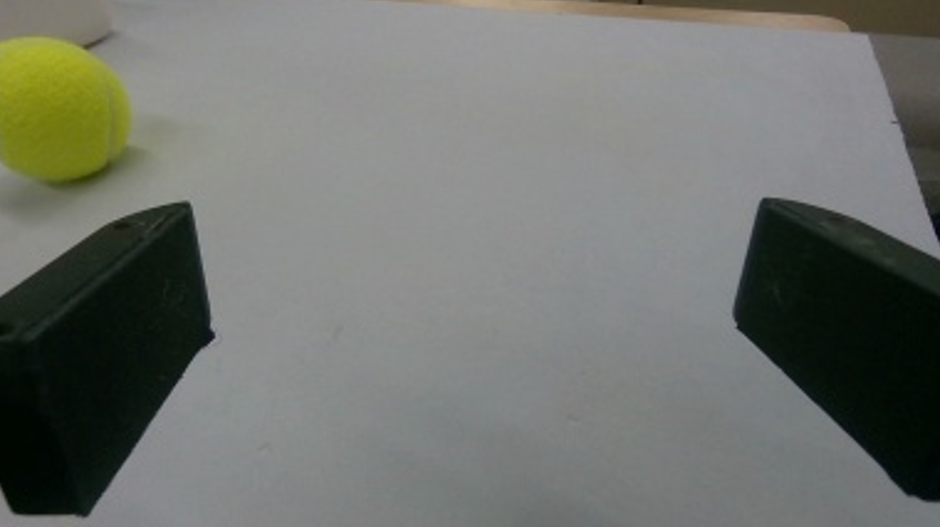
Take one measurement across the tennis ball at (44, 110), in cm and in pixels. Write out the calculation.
Physical size ≈ 6.4 cm
Edges: (44, 38), (44, 179)
Size in the image = 179 - 38 = 141 px
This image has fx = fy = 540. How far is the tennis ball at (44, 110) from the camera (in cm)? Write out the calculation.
Depth = focal length × physical size / size in the image = 540 × 6.4 / 141 = 24.5 cm
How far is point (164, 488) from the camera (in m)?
0.139
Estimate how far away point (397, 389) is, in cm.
15.6
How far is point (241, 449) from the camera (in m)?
0.146
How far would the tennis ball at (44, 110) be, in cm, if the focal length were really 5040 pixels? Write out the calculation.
Depth = focal length × physical size / size in the image = 5040 × 6.4 / 141 = 228.8 cm
